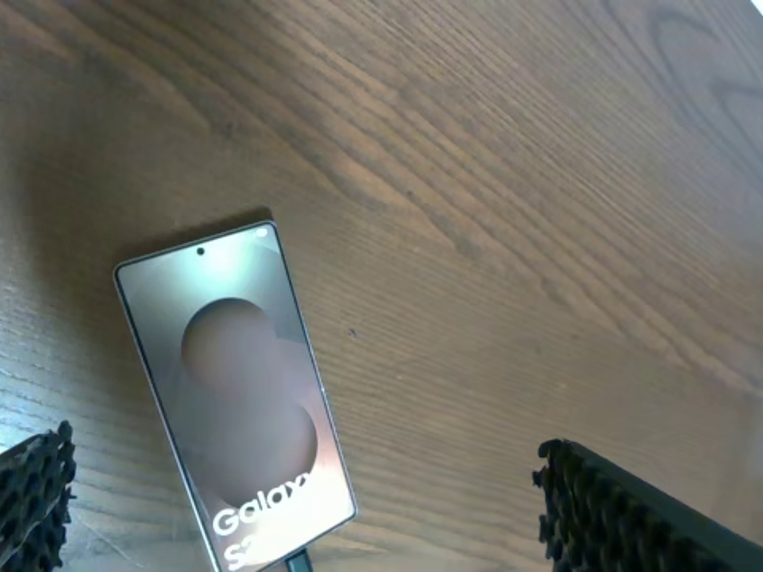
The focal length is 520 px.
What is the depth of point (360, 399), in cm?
28.5
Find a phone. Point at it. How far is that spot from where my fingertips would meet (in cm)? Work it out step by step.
Where the fingertips would meet: pixel (313, 469), depth: about 9.5 cm
Phone: pixel (207, 291), depth: about 23.4 cm
Forward = object depth - fingertip depth = 23.4 - 9.5 = 13.9 cm
Right of the fingertips: about -4.9 cm
Down from the fingertips: about -3.2 cm
Straight-line distance = sqrt(forward^2 + right^2 + down^2) = sqrt(13.9^2 + (-4.9)^2 + (-3.2)^2) = 15.1 cm
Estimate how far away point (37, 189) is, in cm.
21.0
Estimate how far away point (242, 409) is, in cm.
24.4
